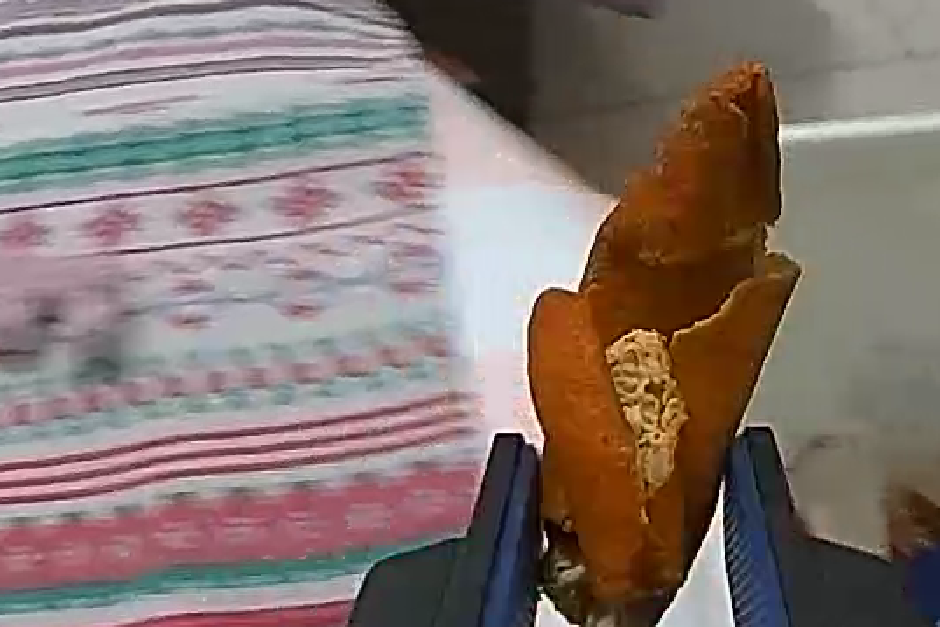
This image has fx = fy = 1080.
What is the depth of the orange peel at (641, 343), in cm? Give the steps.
Real size ≈ 2.6 cm
Opposite edges: (535, 304), (756, 386)
Size in pixels = sqrt((756 - 535)^2 + (386 - 304)^2) = 236 px
Distance = focal length * real size / size in pixels = 1080 * 2.6 / 236 = 11.9 cm
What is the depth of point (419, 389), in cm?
25.3
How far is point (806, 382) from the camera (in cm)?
40.0
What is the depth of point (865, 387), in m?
0.411
